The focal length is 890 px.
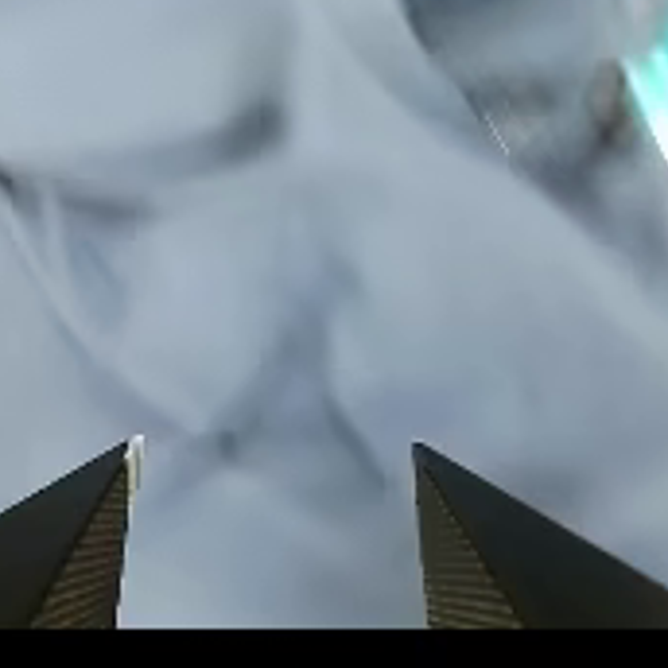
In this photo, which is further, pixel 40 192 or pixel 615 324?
pixel 40 192

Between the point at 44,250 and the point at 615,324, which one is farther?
the point at 44,250

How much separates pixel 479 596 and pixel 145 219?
0.242 metres

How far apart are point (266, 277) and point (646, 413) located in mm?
140

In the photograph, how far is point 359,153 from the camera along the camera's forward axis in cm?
31.5

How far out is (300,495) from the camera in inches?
12.87

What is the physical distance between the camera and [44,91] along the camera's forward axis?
37.8 centimetres

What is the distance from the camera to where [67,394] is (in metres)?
0.378

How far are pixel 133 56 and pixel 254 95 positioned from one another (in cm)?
6.1

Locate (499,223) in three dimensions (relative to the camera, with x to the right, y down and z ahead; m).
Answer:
(0.053, -0.036, 0.294)

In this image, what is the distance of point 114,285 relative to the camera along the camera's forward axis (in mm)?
364

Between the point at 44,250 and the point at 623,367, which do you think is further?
the point at 44,250

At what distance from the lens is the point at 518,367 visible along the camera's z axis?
11.44 inches

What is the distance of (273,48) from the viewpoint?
0.330 metres

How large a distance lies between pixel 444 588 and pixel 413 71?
0.624ft

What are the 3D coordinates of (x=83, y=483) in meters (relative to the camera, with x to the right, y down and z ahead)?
(-0.048, 0.028, 0.166)

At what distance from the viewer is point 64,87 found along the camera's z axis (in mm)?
373

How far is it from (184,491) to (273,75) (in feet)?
0.538

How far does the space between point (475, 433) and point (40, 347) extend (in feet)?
0.649

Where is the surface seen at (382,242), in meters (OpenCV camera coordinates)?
(0.017, -0.032, 0.312)

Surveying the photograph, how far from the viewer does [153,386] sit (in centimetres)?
35.6
